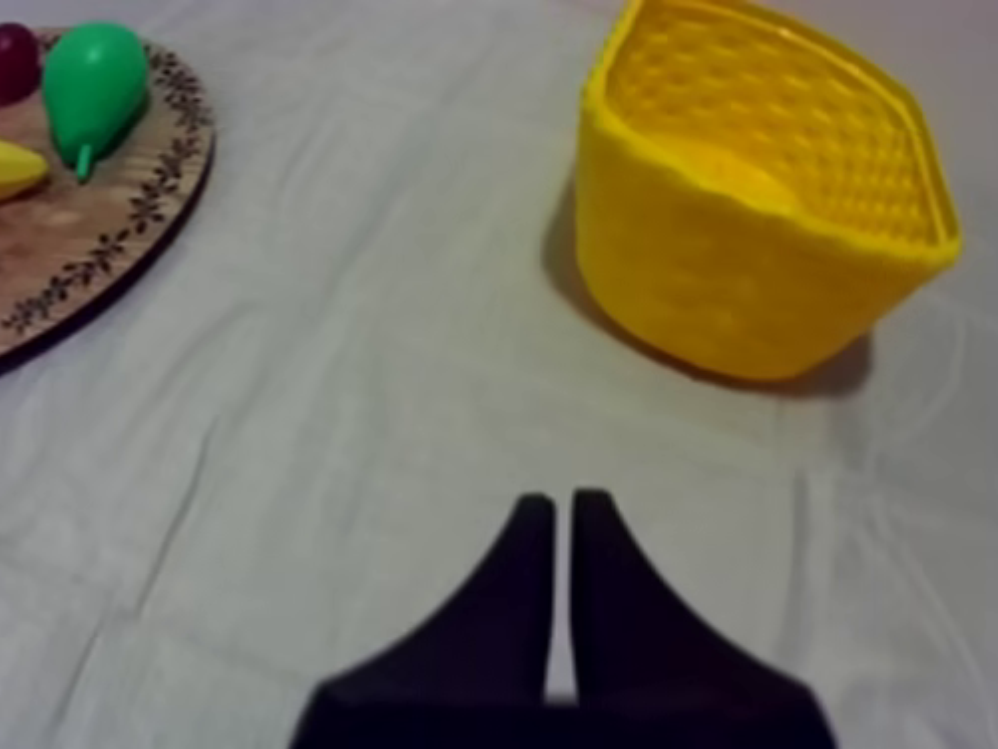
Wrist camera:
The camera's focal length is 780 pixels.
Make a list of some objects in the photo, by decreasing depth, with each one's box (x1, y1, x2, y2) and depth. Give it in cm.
yellow plastic basket: [576, 0, 960, 380]; 46.6 cm
green toy pear: [44, 22, 147, 183]; 31.7 cm

